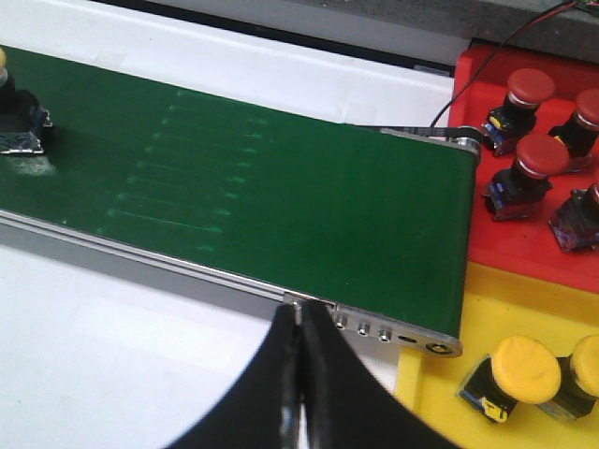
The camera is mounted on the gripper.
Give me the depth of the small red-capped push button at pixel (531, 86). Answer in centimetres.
38.7
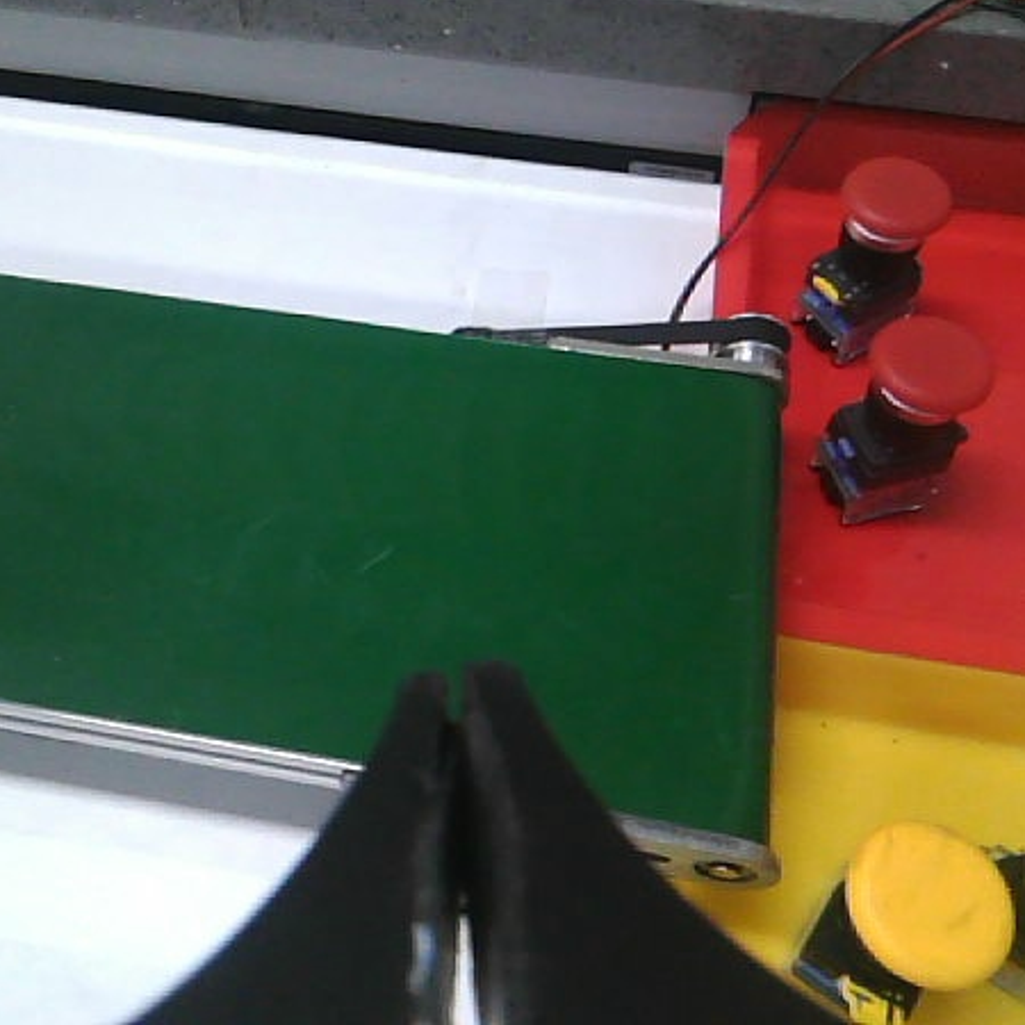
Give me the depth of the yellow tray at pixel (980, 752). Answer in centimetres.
36.2
